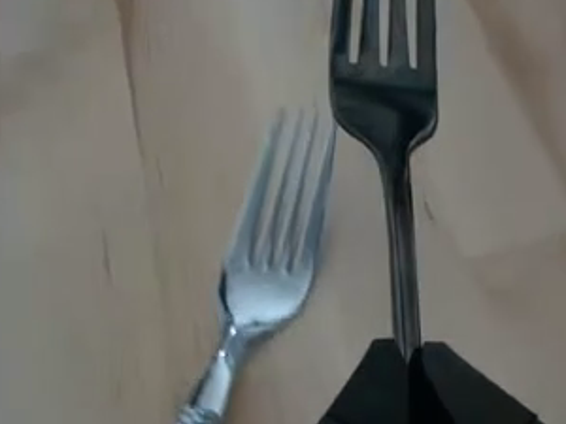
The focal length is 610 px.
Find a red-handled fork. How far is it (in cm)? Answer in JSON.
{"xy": [255, 285], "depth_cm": 18.1}
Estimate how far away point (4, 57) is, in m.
0.23
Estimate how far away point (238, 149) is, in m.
0.21
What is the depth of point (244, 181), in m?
0.20
